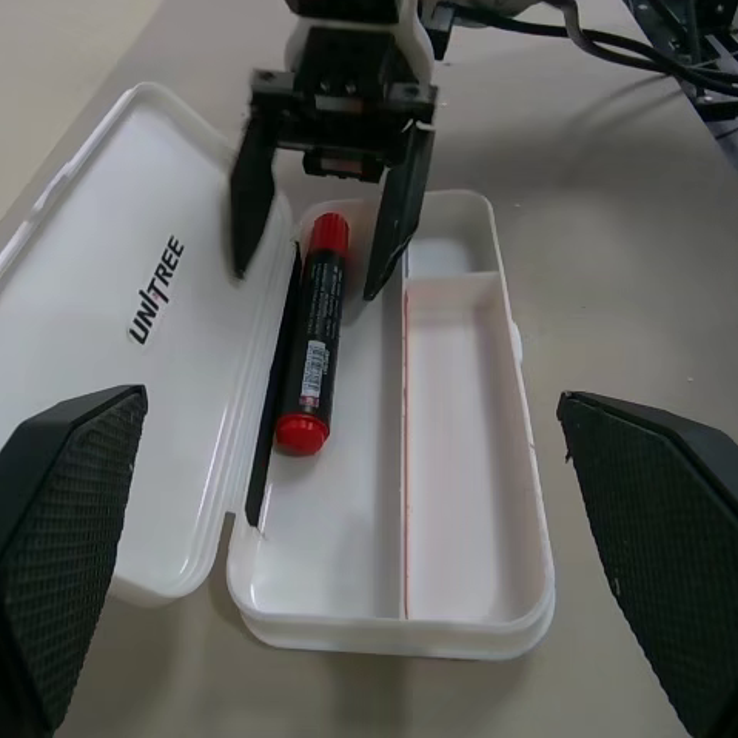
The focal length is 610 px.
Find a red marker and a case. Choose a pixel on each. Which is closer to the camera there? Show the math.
Red marker: at (308, 387), depth ≈ 22.3 cm
Case: at (398, 541), depth ≈ 18.8 cm
Depths: 18.8 < 22.3
Closer: case
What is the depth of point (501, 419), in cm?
21.0
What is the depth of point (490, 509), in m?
0.187
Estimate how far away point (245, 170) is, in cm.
24.1
